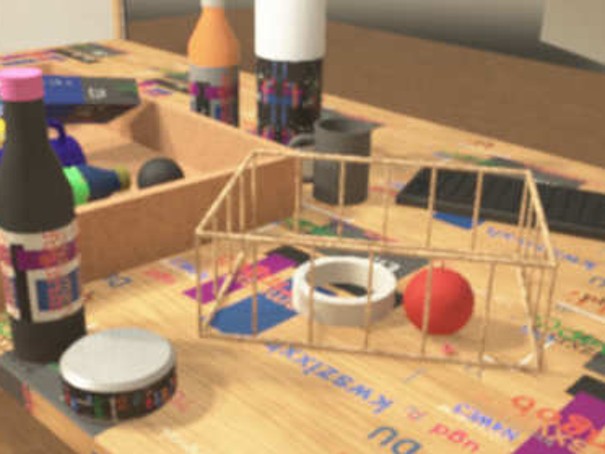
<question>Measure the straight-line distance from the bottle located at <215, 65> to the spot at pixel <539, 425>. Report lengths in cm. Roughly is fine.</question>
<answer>67 cm.</answer>
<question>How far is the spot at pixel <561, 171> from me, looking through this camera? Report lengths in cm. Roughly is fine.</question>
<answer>113 cm.</answer>
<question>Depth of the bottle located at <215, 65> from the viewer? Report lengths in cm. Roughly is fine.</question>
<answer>109 cm.</answer>
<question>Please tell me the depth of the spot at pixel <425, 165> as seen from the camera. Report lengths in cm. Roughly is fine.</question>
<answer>84 cm.</answer>
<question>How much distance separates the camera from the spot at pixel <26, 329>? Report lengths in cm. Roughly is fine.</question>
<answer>65 cm.</answer>
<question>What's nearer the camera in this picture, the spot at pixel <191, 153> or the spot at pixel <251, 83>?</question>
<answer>The spot at pixel <191, 153>.</answer>
